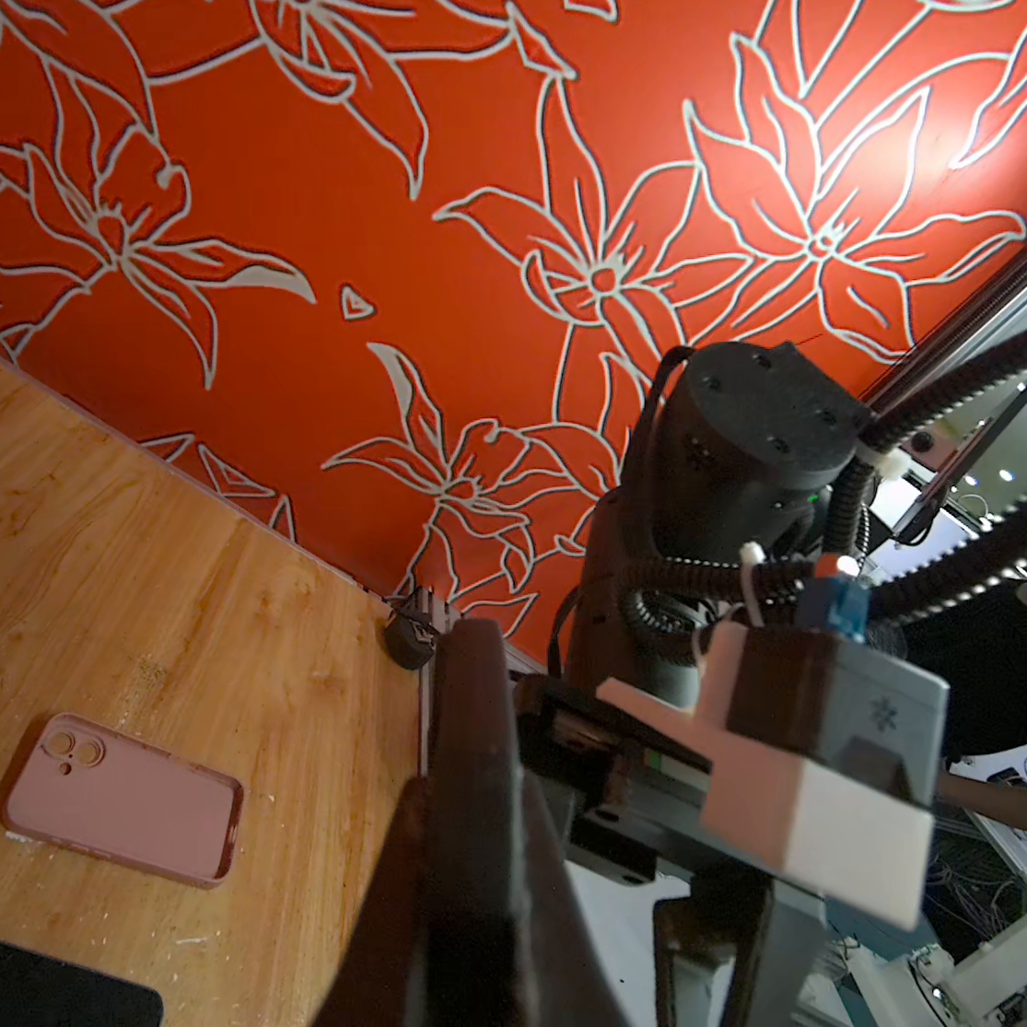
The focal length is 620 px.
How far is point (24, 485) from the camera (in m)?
0.547
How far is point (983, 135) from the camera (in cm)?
64.7
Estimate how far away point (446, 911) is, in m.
0.062
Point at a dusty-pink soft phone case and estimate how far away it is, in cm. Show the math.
Location: (122, 806)
Opposite edges: (17, 766), (237, 829)
Size in pixels = sqrt((237 - 17)**2 + (829 - 766)**2) = 229 px
True size ~ 15.2 cm
Distance from the camera = focal length * true size / size in pixels = 620 * 15.2 / 229 = 41.2 cm
